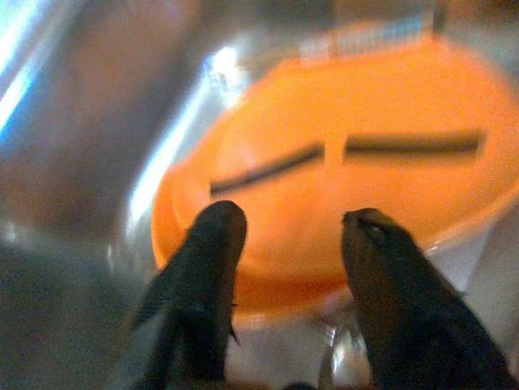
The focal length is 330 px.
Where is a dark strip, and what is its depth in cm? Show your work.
Position in the image: (314, 152)
Opposite edges: (211, 191), (324, 149)
Size in the image = sqrt((324 - 211)^2 + (191 - 149)^2) = 121 px
Real size ≈ 9.3 cm
Depth = focal length * real size / size in the image = 330 * 9.3 / 121 = 25.4 cm
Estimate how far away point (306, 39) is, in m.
0.32
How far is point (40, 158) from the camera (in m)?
0.27
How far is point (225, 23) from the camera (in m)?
0.33
